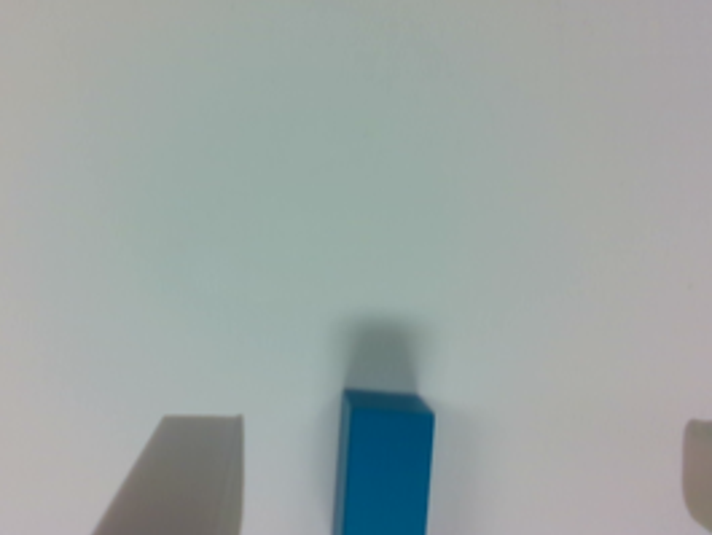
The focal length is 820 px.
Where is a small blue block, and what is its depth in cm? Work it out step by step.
Location: (388, 428)
Opposite edges: (340, 467), (428, 473)
Size in pixels = √((428 − 340)² + (473 − 467)²) = 88 px
Real size ≈ 3.0 cm
Depth = focal length × real size / size in pixels = 820 × 3.0 / 88 = 28.0 cm
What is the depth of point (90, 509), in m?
0.312
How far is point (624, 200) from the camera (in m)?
0.308
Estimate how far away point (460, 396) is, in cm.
31.1
